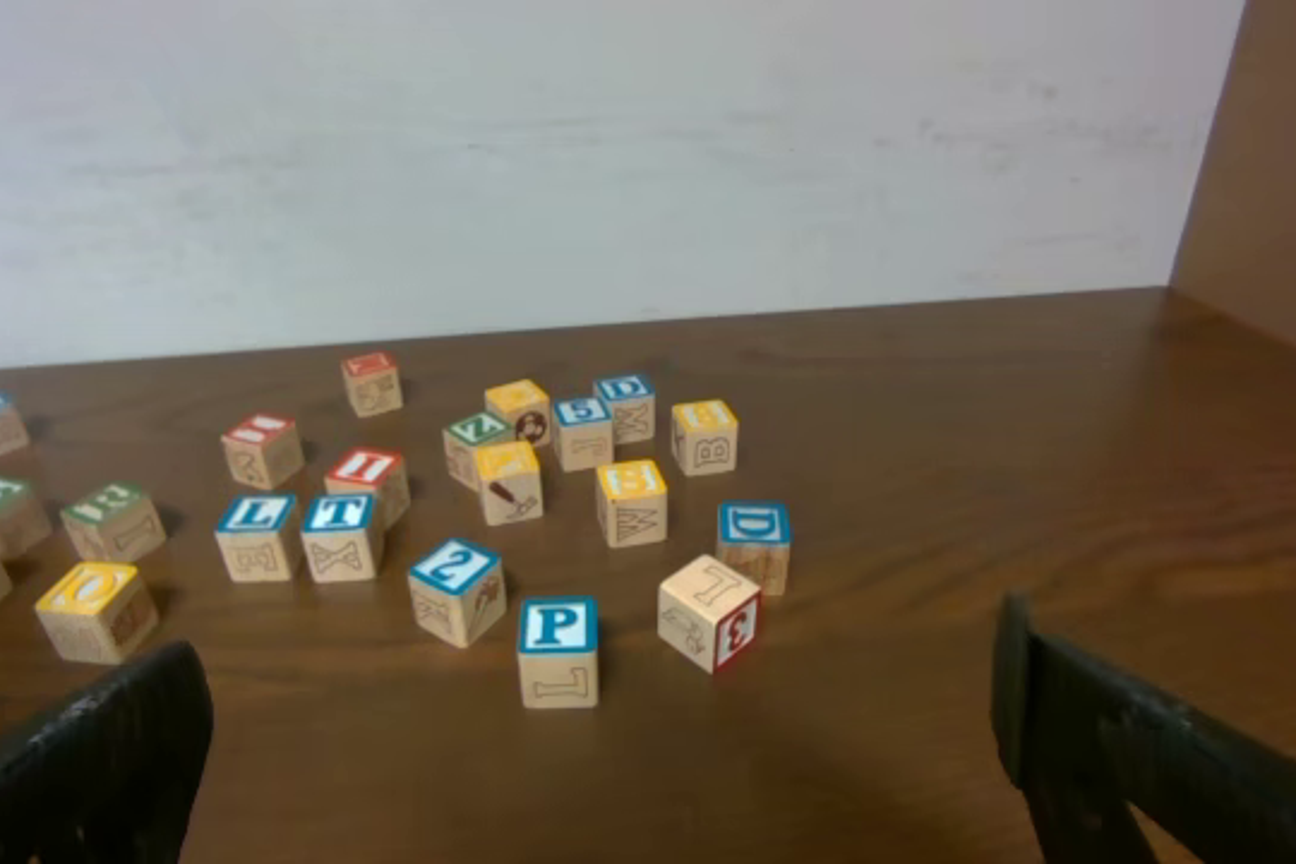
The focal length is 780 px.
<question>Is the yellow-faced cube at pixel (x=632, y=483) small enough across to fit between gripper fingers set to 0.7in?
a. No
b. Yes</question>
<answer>a.</answer>
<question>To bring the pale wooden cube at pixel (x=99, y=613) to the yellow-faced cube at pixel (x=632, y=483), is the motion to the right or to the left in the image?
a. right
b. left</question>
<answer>a.</answer>
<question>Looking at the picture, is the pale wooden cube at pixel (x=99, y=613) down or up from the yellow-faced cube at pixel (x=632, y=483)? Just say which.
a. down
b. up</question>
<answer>a.</answer>
